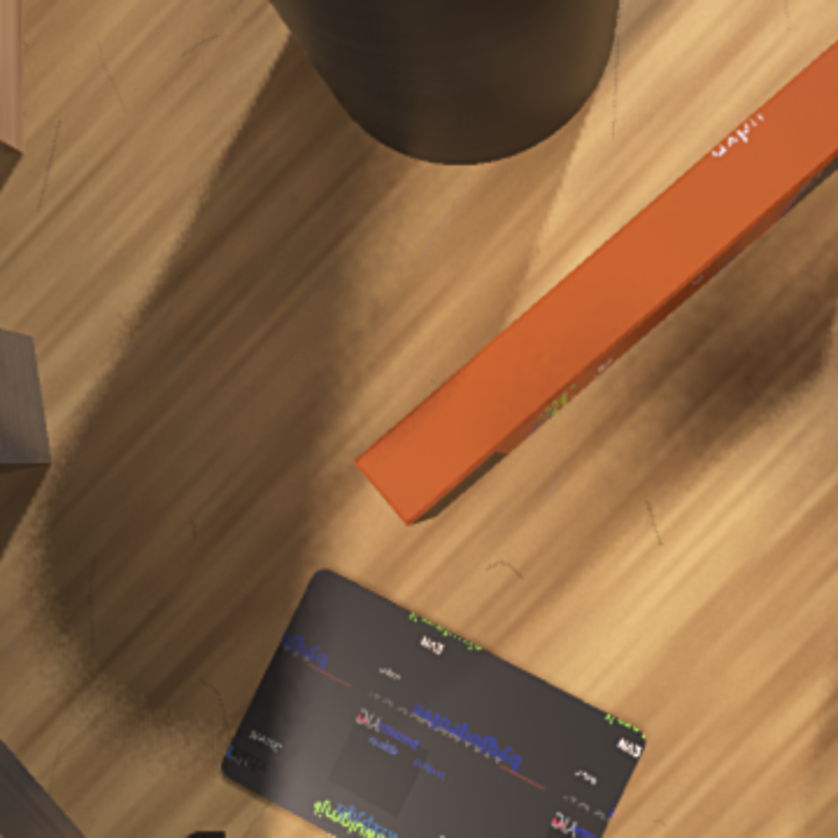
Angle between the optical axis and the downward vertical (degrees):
10
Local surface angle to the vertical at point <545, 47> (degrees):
1
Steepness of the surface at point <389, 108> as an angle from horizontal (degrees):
89
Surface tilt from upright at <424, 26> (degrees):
1
